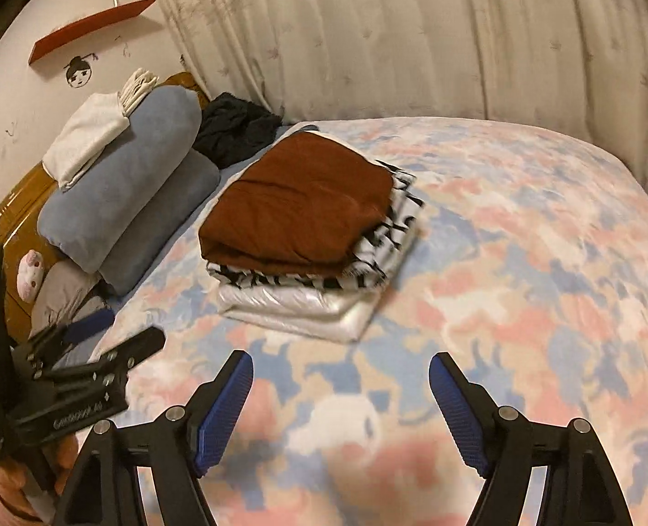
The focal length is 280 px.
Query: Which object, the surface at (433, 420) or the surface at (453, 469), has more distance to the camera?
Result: The surface at (433, 420).
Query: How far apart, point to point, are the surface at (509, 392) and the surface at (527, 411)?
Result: 2.7 centimetres.
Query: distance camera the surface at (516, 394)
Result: 18.9 centimetres.
